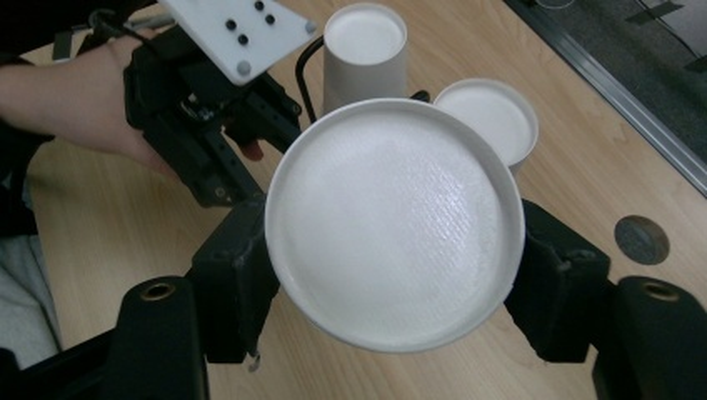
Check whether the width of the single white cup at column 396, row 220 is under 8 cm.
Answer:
Yep
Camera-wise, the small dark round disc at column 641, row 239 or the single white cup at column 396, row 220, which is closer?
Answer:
single white cup
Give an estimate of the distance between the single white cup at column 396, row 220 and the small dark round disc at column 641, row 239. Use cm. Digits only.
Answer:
38.3
